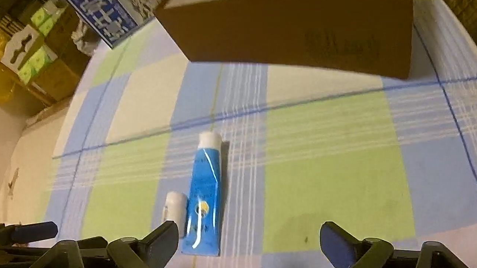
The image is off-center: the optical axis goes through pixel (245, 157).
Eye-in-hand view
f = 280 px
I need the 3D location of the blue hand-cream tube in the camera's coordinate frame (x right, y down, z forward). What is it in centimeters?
[-5.1, 8.6, 28.6]

